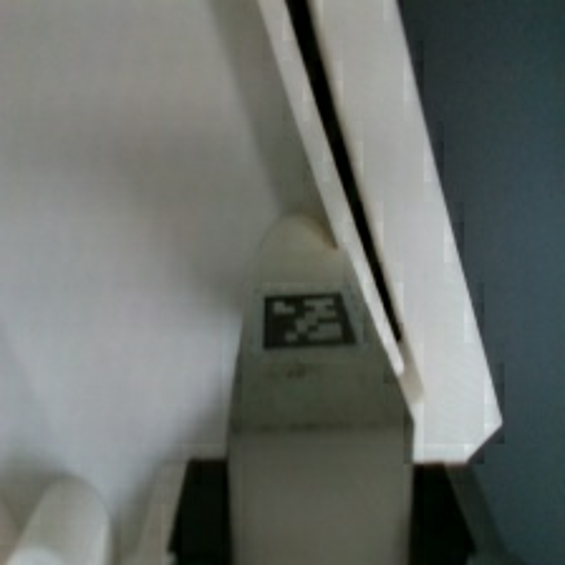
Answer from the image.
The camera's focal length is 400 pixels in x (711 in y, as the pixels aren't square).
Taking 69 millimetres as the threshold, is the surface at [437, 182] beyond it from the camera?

yes

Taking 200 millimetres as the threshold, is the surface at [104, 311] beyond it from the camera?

no

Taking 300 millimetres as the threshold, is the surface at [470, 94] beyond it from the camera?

no

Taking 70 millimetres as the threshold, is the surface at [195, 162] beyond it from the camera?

yes

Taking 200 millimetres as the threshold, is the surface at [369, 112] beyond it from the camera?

no

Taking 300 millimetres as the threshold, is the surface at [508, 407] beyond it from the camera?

no

